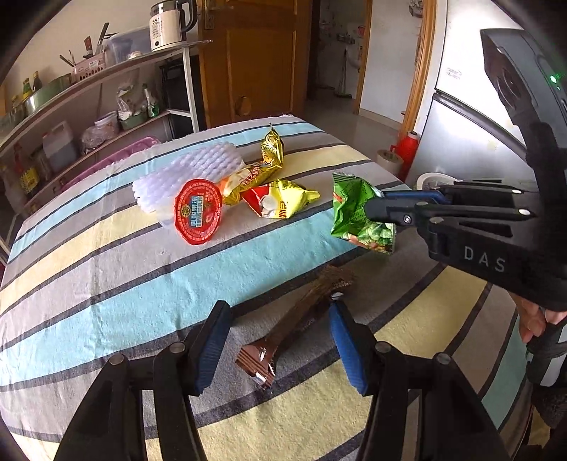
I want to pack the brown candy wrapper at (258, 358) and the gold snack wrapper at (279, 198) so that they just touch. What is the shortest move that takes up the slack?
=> About 4.9 centimetres
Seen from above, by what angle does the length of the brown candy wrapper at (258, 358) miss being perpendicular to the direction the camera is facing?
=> About 50 deg
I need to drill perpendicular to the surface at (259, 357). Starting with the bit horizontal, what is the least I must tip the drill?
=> About 71 deg
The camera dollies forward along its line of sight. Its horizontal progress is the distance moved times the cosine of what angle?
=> About 47 deg
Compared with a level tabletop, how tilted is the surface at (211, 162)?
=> About 33 deg
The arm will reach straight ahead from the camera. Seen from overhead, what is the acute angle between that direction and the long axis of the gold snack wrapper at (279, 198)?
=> About 88 deg
